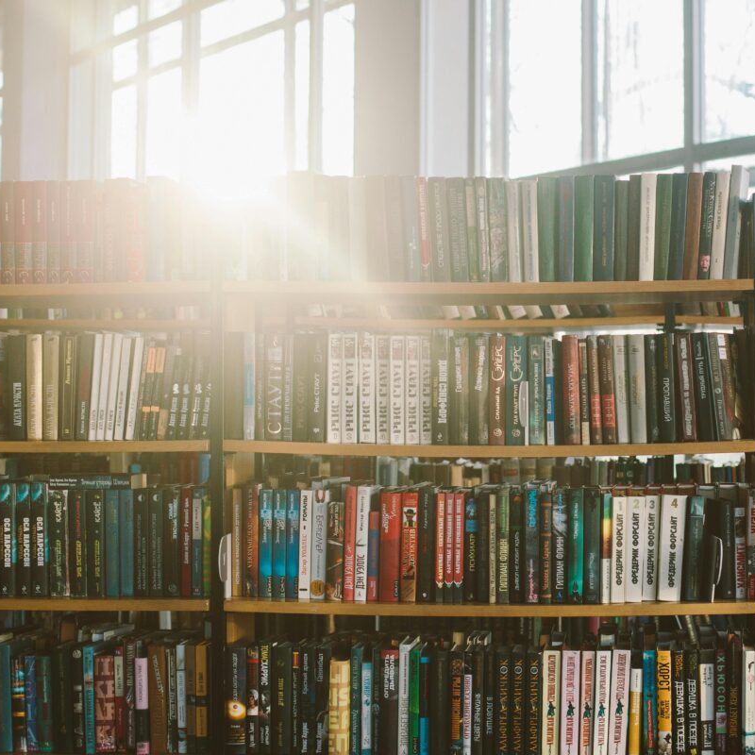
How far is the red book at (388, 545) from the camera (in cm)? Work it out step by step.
Endpoints: (391, 489), (389, 602)
True size ≈ 28.2 cm
Size in pixels = √((391 - 389)² + (602 - 489)²) = 113 px
Focal length ≈ 820 px
Depth = focal length × true size / size in pixels = 820 × 28.2 / 113 = 204.6 cm
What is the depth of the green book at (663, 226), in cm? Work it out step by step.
Endpoints: (664, 173), (660, 280)
True size ≈ 26.5 cm
Size in pixels = √((664 - 660)² + (280 - 173)²) = 107 px
Depth = focal length × true size / size in pixels = 820 × 26.5 / 107 = 203.1 cm
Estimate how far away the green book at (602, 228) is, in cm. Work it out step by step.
Endpoints: (604, 175), (603, 280)
True size ≈ 26.2 cm
Size in pixels = √((604 - 603)² + (280 - 175)²) = 105 px
Depth = focal length × true size / size in pixels = 820 × 26.2 / 105 = 204.6 cm
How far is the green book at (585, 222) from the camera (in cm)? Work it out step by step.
Endpoints: (584, 176), (584, 281)
True size ≈ 26.1 cm
Size in pixels = 281 - 176 = 105 px
Depth = focal length × true size / size in pixels = 820 × 26.1 / 105 = 203.8 cm
